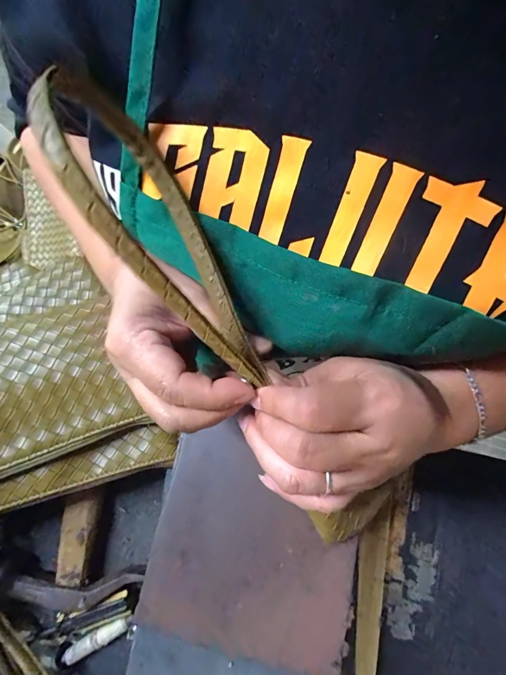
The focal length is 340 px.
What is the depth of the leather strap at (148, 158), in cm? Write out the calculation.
Edges: (42, 72), (262, 387)
Real size ~ 15.8 cm
Size in the image = sqrt((262 - 42)**2 + (387 - 72)**2) = 384 px
Distance = focal length * real size / size in the image = 340 * 15.8 / 384 = 14.0 cm
